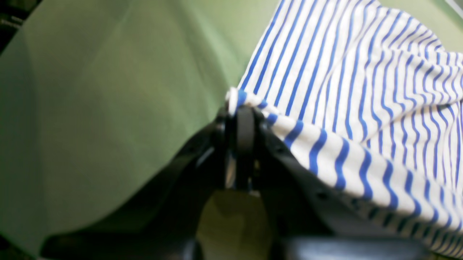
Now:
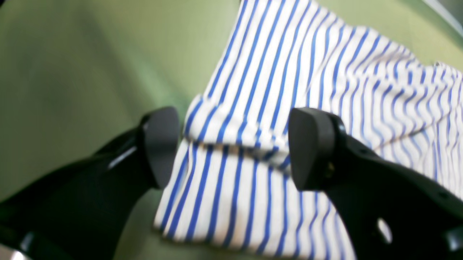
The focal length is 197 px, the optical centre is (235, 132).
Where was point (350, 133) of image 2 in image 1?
[381, 97]
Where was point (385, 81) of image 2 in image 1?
[417, 57]
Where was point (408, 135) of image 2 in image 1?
[437, 107]
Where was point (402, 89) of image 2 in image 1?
[432, 66]
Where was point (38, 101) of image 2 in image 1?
[125, 40]
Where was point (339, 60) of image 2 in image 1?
[376, 33]
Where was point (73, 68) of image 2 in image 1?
[151, 19]
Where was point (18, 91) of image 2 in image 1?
[110, 31]
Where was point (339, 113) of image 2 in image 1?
[371, 81]
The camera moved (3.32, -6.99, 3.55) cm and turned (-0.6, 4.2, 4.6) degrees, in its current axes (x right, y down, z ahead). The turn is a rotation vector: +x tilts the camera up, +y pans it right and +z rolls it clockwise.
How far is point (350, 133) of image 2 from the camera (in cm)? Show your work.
In image 1: (381, 97)
Lens distortion: small
With the camera's turn undone = (381, 97) rotated by (0.6, -4.2, -4.6) degrees = (357, 86)
Disparity in y = 86 − 133 = -47 px
Pixels from centre = 86 − 132 = -46 px
Depth = (focal length × move down − pixels from centre × move ahead) / disparity = (197 × (-6.99) − (-46) × 3.55) / (-47) = (-1377.03 − (-163.3)) / (-47) = -1213.73 / (-47) = 25.8 cm
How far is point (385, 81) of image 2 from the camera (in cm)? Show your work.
In image 1: (417, 57)
Lens distortion: small
With the camera's turn undone = (417, 57) rotated by (0.6, -4.2, -4.6) degrees = (386, 46)
Disparity in y = 46 − 81 = -35 px
Pixels from centre = 46 − 132 = -86 px
Depth = (focal length × move down − pixels from centre × move ahead) / disparity = (197 × (-6.99) − (-86) × 3.55) / (-35) = (-1377.03 − (-305.3)) / (-35) = -1071.73 / (-35) = 30.6 cm
